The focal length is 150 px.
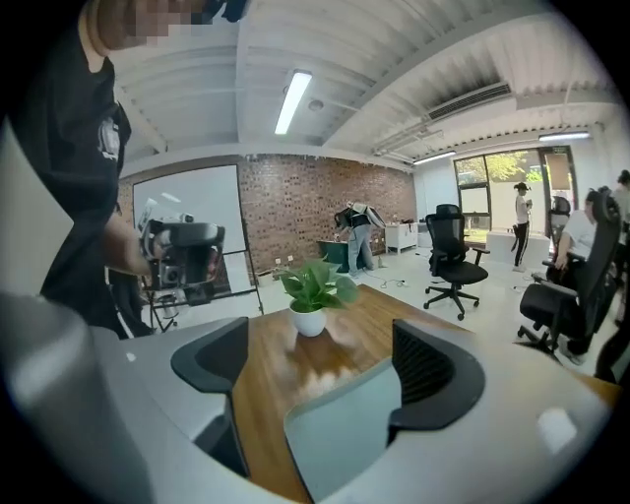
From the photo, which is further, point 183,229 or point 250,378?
point 250,378

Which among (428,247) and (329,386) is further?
(428,247)

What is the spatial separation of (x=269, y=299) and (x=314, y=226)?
1.705 meters

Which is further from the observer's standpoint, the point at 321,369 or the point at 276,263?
the point at 276,263

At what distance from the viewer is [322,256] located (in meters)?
3.189

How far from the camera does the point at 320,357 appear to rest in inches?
11.03

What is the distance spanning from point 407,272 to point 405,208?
2751mm

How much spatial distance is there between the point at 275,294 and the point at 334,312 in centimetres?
199.6

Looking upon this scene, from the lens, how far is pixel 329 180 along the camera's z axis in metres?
3.102

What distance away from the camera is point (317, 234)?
10.275 ft

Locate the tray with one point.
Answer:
(345, 422)

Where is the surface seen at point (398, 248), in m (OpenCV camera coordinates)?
(2.149, 0.003, 3.588)

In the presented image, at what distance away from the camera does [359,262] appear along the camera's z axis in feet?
9.219

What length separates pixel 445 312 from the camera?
1.198 m

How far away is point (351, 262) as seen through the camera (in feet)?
8.538

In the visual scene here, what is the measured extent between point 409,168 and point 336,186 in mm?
3094

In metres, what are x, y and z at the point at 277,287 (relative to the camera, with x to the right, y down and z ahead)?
(-0.675, 0.690, 2.503)

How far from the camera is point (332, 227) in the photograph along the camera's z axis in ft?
10.680

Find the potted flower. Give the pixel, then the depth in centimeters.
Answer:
[316, 290], 33.8 centimeters
